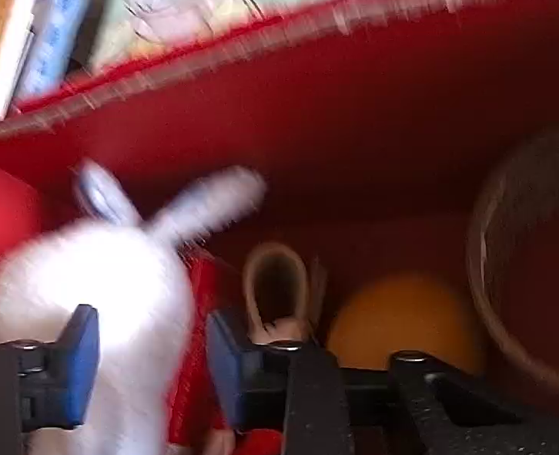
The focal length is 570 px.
Operator: Under 1.4 in from the camera, the spot at pixel column 336, row 396?
Robot: no
Operator: Of the two, the spot at pixel column 88, row 326 and the spot at pixel column 540, row 448, which one is farther back? Reply in plain English.
Robot: Out of the spot at pixel column 88, row 326 and the spot at pixel column 540, row 448, the one further from the camera is the spot at pixel column 88, row 326.
Operator: 14 in — is the spot at pixel column 37, row 116 closer than that to the camera?
Robot: yes
